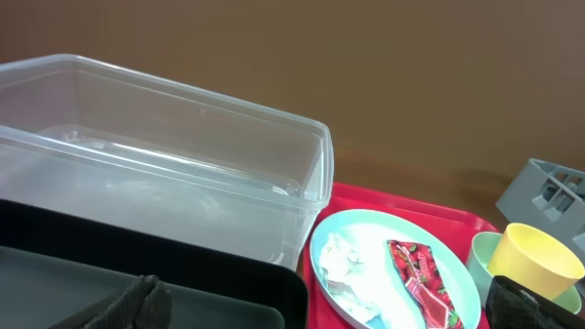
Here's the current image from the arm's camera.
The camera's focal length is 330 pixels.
So in this frame, is the light green bowl at <486, 240> off to the left or the right of the gripper? right
What horizontal direction, left or right, takes the pale blue plate at <367, 227> to the light green bowl at <486, 240> in this picture? right
